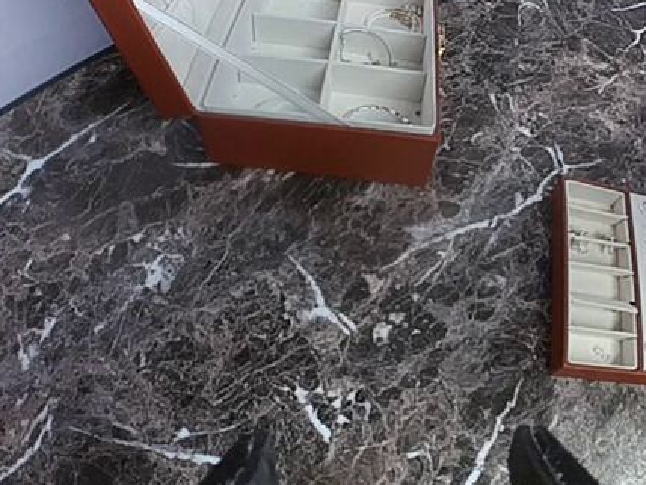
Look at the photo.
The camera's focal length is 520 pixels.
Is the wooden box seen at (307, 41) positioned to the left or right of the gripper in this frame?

left

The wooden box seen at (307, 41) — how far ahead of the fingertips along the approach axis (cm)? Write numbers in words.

forty-one centimetres

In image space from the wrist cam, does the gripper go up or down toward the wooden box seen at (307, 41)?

up

